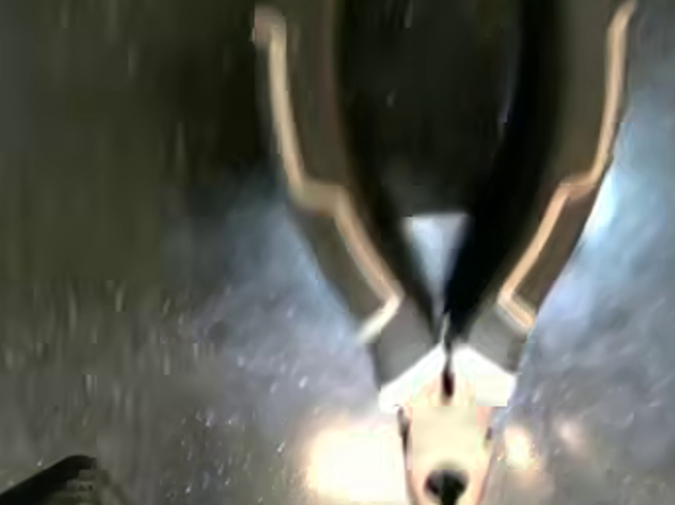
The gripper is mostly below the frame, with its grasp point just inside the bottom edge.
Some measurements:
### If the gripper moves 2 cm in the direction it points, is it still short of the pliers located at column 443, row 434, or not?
yep

